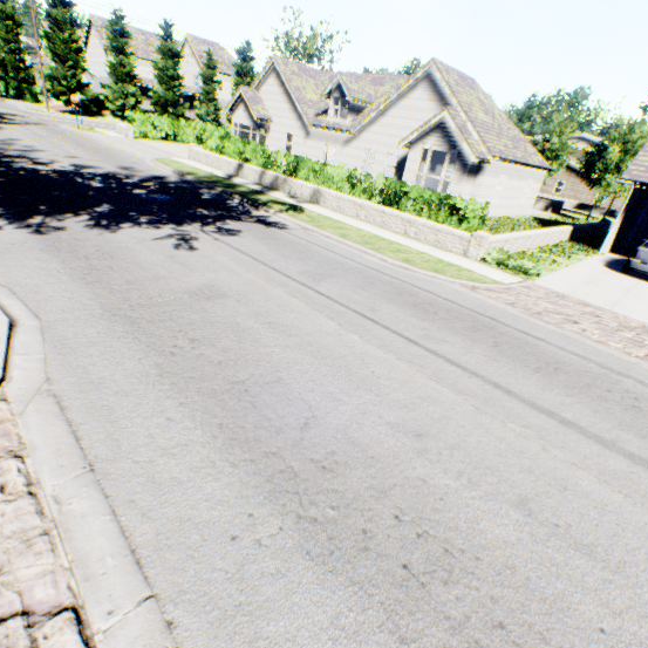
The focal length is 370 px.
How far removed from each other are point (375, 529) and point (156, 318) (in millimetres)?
4569

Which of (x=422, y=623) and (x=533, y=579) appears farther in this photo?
(x=533, y=579)

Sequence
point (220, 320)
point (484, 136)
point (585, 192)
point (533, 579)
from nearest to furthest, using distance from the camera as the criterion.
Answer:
point (533, 579)
point (220, 320)
point (484, 136)
point (585, 192)

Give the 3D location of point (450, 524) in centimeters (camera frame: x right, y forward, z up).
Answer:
(119, 350, -189)

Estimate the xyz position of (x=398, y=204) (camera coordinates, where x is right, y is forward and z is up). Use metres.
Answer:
(3.25, 16.24, 5.16)

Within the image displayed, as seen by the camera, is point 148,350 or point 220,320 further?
point 220,320

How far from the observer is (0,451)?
11.2 ft

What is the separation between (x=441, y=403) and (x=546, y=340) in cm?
404

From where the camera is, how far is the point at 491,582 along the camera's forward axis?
3067 mm

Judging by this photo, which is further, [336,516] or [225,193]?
[225,193]

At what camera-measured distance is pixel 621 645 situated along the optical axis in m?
2.80

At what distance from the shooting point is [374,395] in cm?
512

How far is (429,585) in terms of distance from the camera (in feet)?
9.73

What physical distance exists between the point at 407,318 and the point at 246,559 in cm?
560

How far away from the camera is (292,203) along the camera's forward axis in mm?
16571

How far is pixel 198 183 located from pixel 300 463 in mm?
17102

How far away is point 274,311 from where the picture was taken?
6960mm

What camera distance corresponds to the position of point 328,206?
17.0 m

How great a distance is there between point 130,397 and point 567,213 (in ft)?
142

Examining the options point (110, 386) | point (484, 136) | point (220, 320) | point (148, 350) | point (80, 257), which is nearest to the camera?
point (110, 386)

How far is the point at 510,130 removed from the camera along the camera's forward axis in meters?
25.3

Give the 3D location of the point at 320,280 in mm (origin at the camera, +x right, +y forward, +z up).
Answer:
(-80, 8794, 1014)

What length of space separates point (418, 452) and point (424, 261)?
26.8 feet
